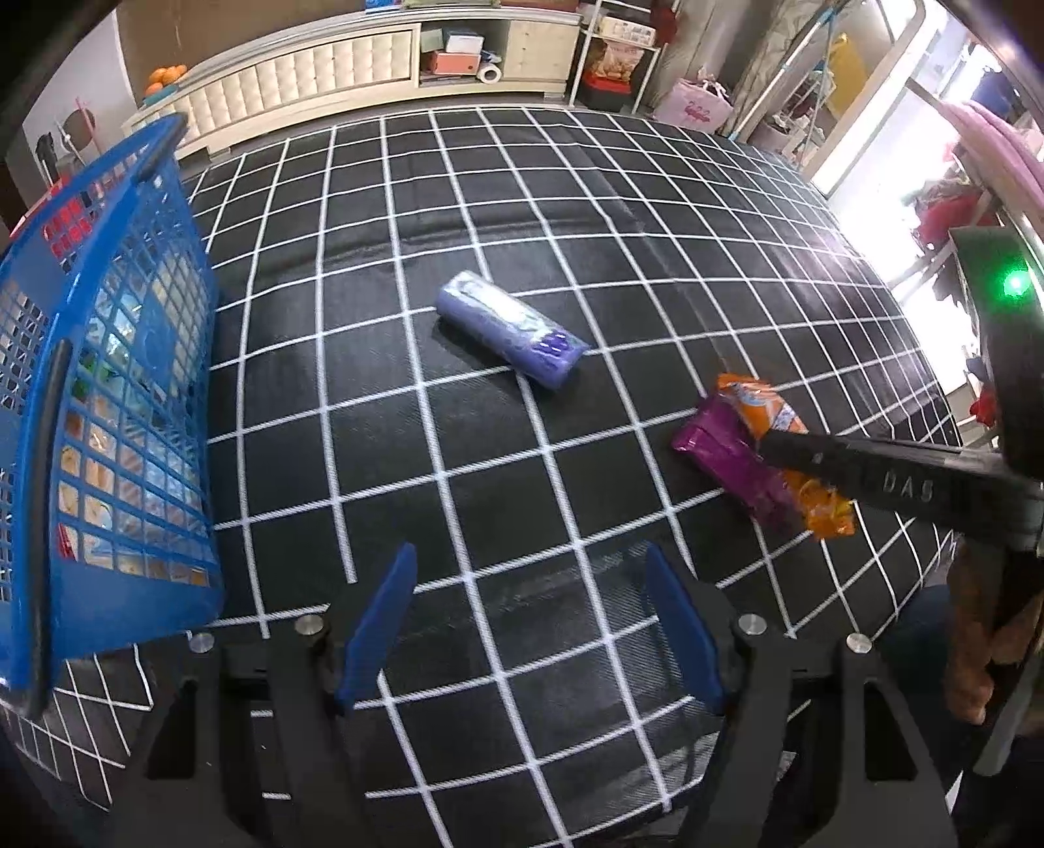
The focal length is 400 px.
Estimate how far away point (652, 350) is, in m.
0.222
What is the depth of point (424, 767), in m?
0.127
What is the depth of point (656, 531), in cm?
18.4
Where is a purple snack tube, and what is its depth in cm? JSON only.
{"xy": [534, 346], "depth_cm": 18.7}
